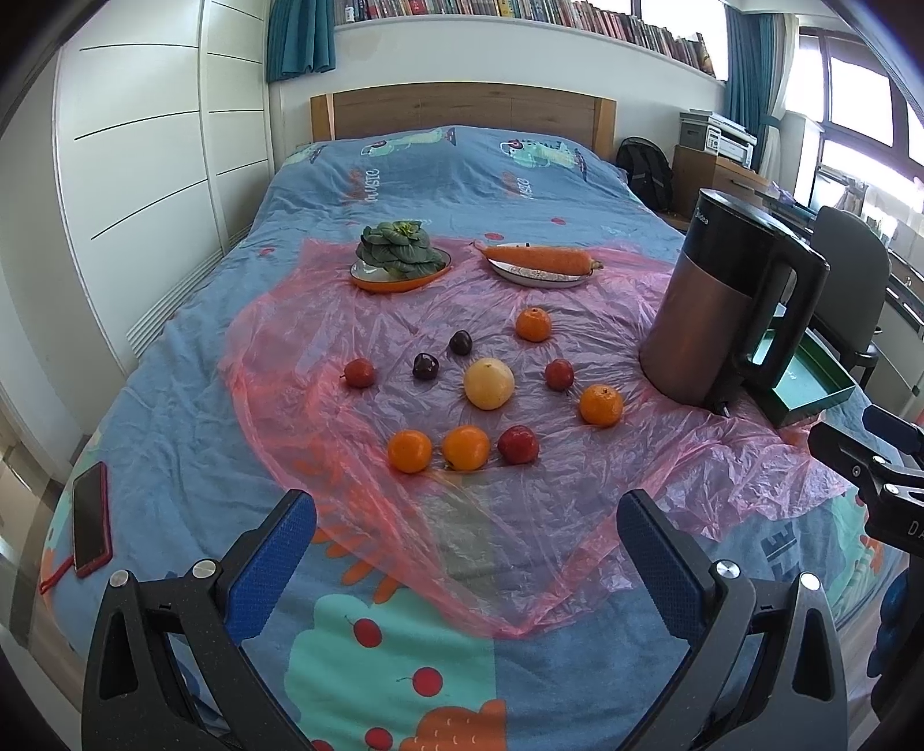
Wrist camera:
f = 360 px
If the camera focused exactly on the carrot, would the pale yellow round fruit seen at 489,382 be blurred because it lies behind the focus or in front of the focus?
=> in front of the focus
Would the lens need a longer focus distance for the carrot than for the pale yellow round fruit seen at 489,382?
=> yes
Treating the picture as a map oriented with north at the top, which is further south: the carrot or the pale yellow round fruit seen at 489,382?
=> the pale yellow round fruit
